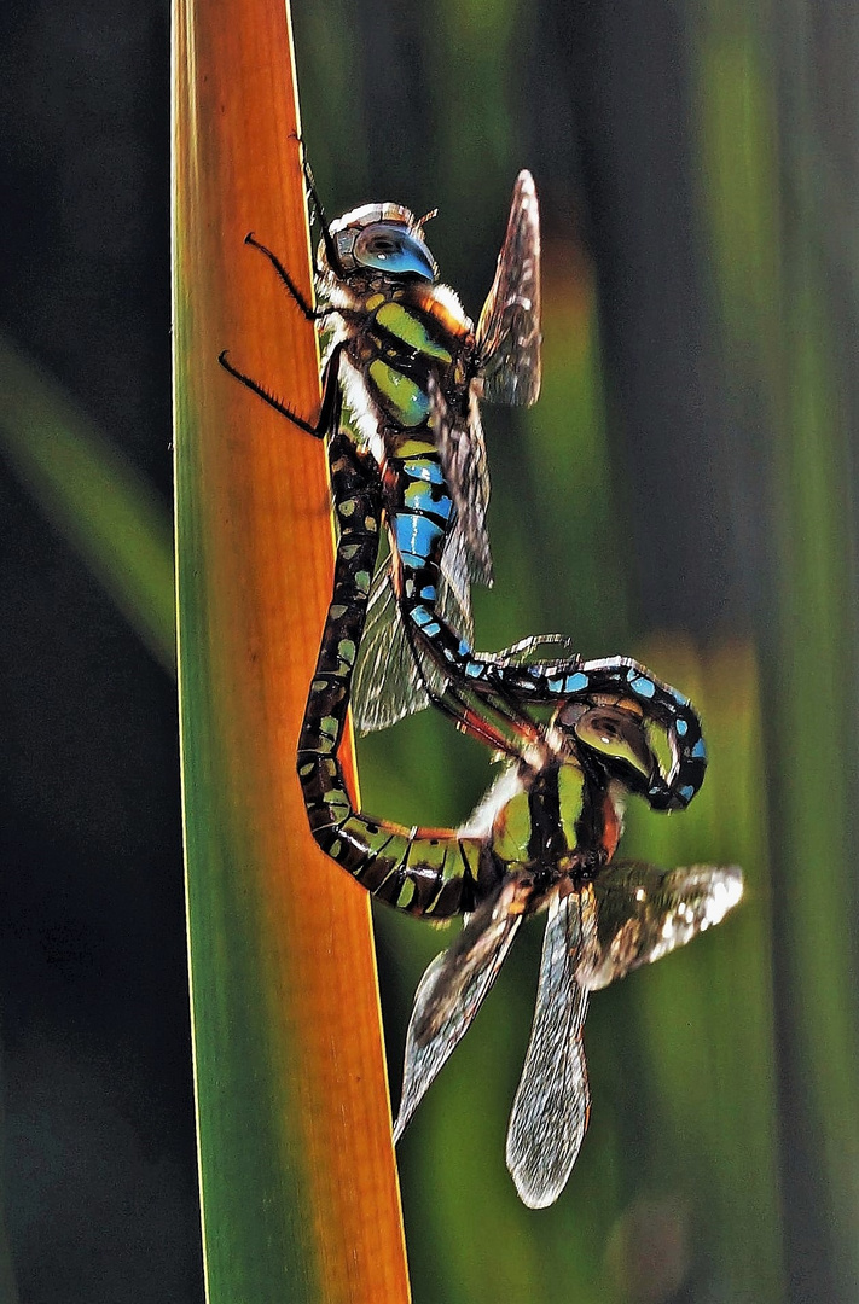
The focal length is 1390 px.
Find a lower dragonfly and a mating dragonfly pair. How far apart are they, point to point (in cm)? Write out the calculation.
Lower dragonfly: pixel (506, 867), depth ≈ 12.5 cm
Mating dragonfly pair: pixel (487, 697), depth ≈ 12.6 cm
Gap across the image ≈ 1.5 cm
Depth gap = 12.6 - 12.5 = 0.1 cm
Total distance = √(gap across the image² + depth gap²) = √(1.5² + 0.1²) = 1.5 cm
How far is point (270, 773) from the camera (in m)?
0.116
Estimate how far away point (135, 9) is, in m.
0.120
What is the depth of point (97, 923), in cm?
12.1
